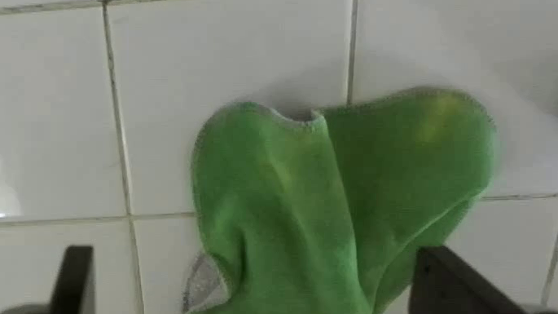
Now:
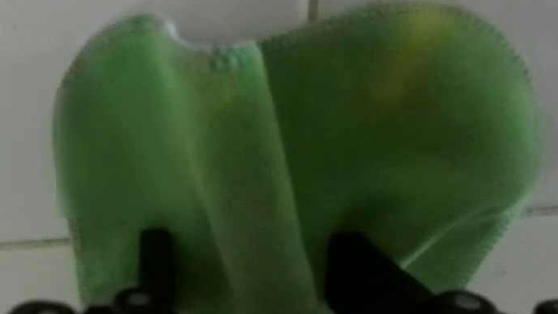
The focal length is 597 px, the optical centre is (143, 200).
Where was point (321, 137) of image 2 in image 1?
[351, 159]
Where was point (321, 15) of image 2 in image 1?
[353, 97]
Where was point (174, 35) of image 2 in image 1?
[277, 107]
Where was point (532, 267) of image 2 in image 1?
[465, 227]
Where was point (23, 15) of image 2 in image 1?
[197, 95]
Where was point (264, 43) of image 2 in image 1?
[323, 112]
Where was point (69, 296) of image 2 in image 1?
[205, 242]
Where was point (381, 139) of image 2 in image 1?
[382, 160]
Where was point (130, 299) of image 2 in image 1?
on the gripper
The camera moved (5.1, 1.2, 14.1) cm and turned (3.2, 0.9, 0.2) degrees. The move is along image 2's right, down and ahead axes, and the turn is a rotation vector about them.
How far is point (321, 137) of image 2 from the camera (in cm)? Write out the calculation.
Same point in image 1: (351, 159)
Lens distortion: small
With the camera's turn undone = (351, 159) rotated by (-3.2, -0.9, -0.2) degrees = (340, 192)
Shift in y = 192 − 137 = 55 px
Pixels from centre = 192 − 200 = -8 px
Depth = (focal length × move down − pixels from centre × move ahead) / shift = (597 × 1.2 − (-8) × 14.1) / 55 = (716.4 − (-112.8)) / 55 = 829.2 / 55 = 15.1 cm
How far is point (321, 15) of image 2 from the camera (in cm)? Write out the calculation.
Same point in image 1: (353, 97)
Lens distortion: small
With the camera's turn undone = (353, 97) rotated by (-3.2, -0.9, -0.2) degrees = (341, 131)
Shift in y = 131 − 15 = 116 px
Pixels from centre = 131 − 200 = -69 px
Depth = (focal length × move down − pixels from centre × move ahead) / shift = (597 × 1.2 − (-69) × 14.1) / 116 = (716.4 − (-972.9)) / 116 = 1689.3 / 116 = 14.6 cm
